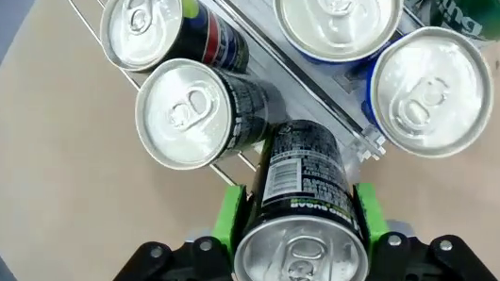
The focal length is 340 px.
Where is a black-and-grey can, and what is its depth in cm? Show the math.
Location: (200, 113)
Edge pixels: (184, 59), (227, 154)
Apparent size = √((227 - 184)² + (154 - 59)²) = 104 px
Real size ≈ 4.8 cm
Depth = focal length × real size / apparent size = 340 × 4.8 / 104 = 15.7 cm
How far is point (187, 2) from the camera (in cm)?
15.5
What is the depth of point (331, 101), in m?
0.27
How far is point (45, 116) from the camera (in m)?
0.30
